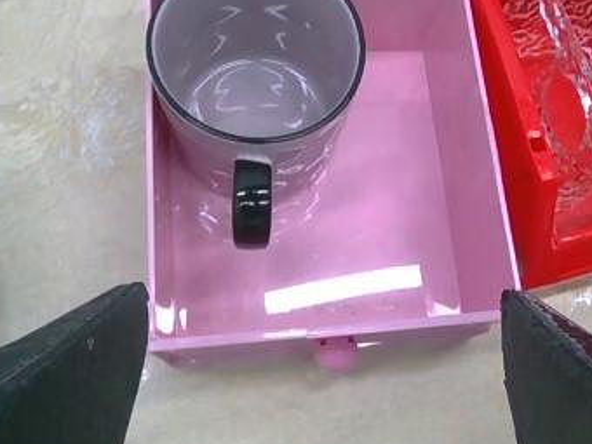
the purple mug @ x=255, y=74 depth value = 35 centimeters.
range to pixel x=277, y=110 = 35 centimeters.
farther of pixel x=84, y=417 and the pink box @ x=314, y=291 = The pink box @ x=314, y=291.
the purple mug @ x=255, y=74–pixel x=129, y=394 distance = 24 centimeters.
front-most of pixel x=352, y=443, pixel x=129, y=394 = Pixel x=129, y=394.
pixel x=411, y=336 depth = 30 centimeters.
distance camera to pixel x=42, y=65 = 37 centimeters.
